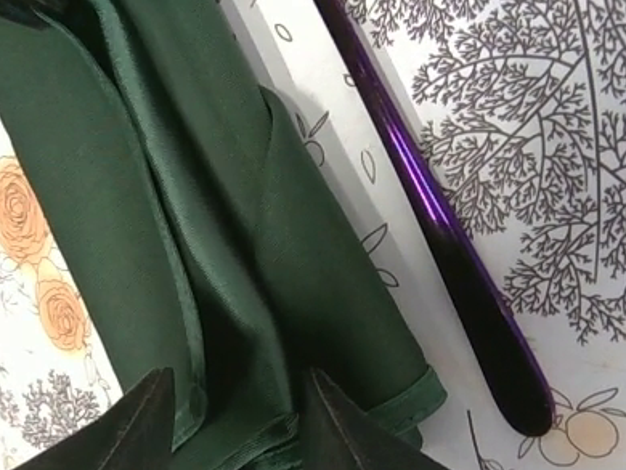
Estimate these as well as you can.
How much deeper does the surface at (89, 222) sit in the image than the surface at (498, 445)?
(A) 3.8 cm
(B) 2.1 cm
A
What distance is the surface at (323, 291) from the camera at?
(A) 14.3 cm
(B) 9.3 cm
A
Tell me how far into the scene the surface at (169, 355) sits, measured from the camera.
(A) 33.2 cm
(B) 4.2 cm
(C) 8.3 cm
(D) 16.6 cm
D
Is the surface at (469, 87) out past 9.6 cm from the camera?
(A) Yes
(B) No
A
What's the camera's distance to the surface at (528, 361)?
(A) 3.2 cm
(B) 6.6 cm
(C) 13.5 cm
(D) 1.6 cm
C
